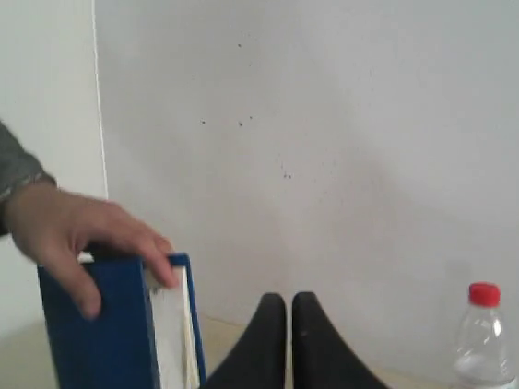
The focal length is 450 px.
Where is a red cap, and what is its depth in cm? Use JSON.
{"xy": [484, 294], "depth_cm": 50.4}
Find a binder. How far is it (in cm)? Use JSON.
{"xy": [127, 364], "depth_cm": 36.7}
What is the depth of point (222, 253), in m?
0.941
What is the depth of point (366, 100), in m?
0.704
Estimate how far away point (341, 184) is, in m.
0.753
